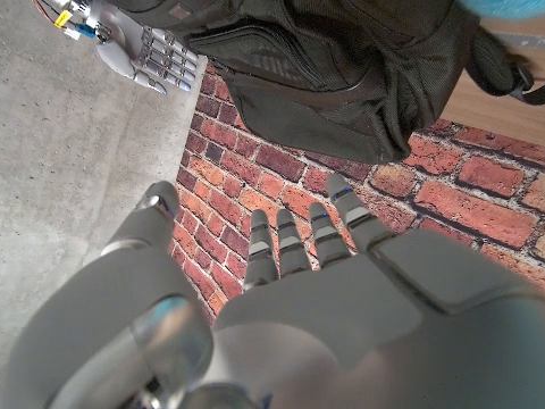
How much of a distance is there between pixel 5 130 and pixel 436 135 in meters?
1.13

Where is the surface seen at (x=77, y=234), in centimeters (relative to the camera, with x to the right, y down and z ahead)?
(-76.4, 10.8, 94.7)

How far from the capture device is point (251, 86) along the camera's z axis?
15.42 inches

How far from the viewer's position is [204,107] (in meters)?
0.98

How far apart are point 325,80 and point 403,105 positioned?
0.10 m

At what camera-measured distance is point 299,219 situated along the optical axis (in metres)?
0.69

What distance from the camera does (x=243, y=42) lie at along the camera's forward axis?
0.829 feet

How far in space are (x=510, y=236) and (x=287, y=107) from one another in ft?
1.46

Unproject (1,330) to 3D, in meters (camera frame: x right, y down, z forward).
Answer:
(-1.004, 0.427, 0.873)

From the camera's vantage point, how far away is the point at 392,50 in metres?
0.21

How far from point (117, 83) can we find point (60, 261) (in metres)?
0.66

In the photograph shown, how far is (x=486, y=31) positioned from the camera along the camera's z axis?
30.8 cm

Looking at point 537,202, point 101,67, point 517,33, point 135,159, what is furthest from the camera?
point 135,159

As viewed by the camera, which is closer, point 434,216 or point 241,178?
point 434,216

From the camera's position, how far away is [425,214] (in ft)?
1.77

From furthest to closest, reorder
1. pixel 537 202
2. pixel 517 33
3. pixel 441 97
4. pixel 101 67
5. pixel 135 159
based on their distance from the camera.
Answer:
pixel 135 159 > pixel 101 67 > pixel 537 202 > pixel 517 33 > pixel 441 97

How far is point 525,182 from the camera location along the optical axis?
0.47m

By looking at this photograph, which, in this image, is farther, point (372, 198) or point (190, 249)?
point (190, 249)

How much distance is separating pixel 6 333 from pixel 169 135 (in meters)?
0.93

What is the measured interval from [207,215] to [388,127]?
2.447 feet

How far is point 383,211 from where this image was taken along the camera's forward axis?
583 millimetres

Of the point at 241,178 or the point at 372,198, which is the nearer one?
the point at 372,198

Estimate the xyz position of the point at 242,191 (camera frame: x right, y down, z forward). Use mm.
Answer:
(-102, -39, 832)
